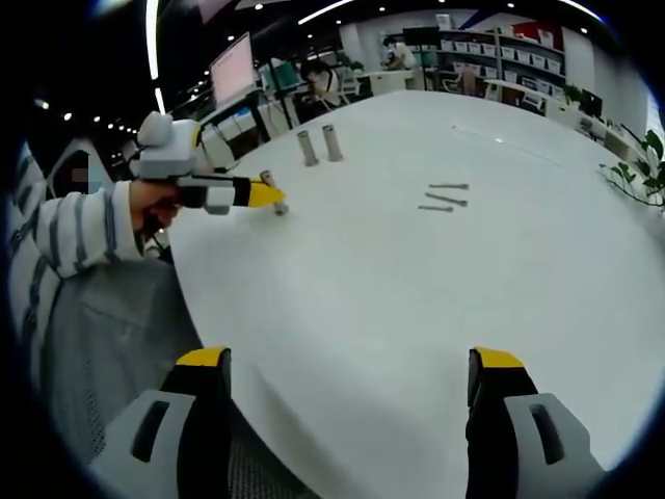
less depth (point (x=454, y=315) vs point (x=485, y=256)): Point (x=454, y=315).
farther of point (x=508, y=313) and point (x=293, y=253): Point (x=293, y=253).
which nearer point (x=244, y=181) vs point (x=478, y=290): Point (x=478, y=290).
